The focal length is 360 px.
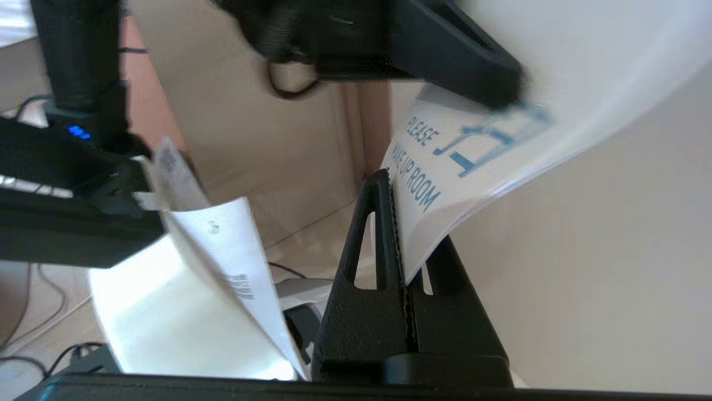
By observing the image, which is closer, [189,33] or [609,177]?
[609,177]

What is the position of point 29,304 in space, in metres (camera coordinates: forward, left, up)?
(1.026, 0.940, -0.292)

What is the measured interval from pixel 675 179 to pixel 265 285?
1.252 feet

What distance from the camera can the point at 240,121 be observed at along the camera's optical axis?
0.813 m

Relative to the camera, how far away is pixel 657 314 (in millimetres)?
423

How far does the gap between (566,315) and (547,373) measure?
23.6cm

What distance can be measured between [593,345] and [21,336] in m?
1.355

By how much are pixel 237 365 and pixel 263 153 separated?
653 millimetres

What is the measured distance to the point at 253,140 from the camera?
2.825ft

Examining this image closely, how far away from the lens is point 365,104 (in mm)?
990

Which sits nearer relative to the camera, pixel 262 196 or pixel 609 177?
pixel 609 177

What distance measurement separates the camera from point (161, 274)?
0.837ft

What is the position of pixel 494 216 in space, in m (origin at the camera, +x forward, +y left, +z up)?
(0.574, -0.223, -0.022)

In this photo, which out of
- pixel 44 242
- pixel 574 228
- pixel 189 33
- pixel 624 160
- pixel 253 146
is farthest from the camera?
pixel 253 146

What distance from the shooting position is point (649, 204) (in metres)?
0.357

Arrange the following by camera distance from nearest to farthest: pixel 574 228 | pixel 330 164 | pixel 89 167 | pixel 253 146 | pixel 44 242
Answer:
1. pixel 44 242
2. pixel 89 167
3. pixel 574 228
4. pixel 253 146
5. pixel 330 164

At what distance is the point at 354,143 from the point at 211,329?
839 mm

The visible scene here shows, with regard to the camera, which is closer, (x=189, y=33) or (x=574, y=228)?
(x=574, y=228)

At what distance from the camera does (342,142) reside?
3.419 ft

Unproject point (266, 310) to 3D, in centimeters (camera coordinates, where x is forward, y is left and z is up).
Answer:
(31.4, 7.9, -9.4)

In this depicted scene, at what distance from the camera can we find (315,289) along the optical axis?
0.784 m

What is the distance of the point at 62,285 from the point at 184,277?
111.6 cm

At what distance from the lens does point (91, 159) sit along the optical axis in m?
0.276
